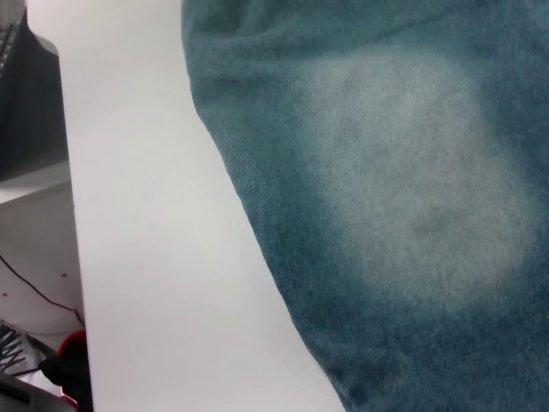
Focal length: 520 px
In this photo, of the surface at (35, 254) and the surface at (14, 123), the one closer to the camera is the surface at (14, 123).
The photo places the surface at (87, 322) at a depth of 11.5 inches.
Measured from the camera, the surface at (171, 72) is 15.6 inches away.
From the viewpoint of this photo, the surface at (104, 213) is 13.1 inches away.
